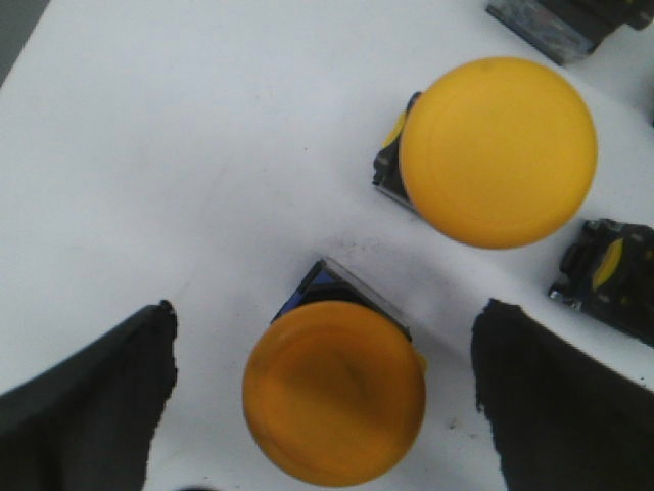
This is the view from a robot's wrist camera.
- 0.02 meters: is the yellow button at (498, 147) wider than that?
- Yes
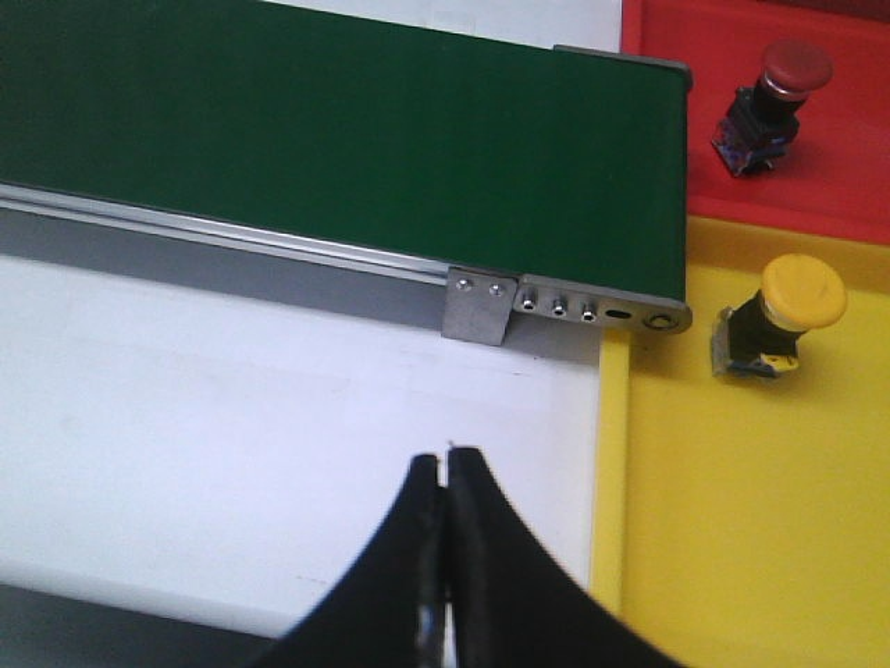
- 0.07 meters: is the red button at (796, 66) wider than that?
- No
